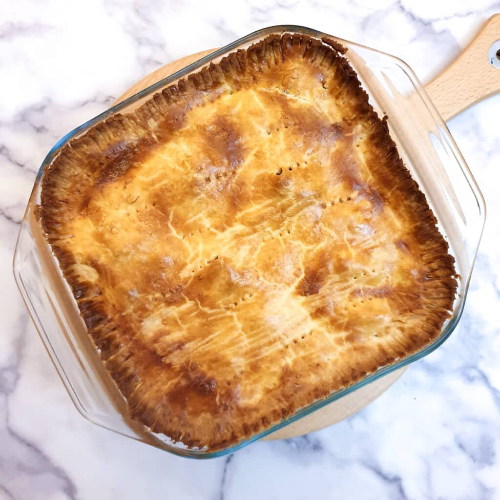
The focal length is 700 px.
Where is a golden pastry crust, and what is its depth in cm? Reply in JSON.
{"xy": [247, 244], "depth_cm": 41.9}
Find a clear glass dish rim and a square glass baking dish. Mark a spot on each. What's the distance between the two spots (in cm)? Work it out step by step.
Clear glass dish rim: pixel (188, 70), depth ~ 40.7 cm
Square glass baking dish: pixel (416, 154), depth ~ 42.8 cm
Offset in the image plane ~ 14.5 cm
Depth offset = 42.8 - 40.7 = 2.1 cm
Total distance = sqrt(offset in the image plane**2 + depth offset**2) = sqrt(14.5**2 + 2.1**2) = 14.7 cm
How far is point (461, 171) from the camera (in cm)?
42.1
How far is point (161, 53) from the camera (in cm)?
47.1
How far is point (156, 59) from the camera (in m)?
0.47
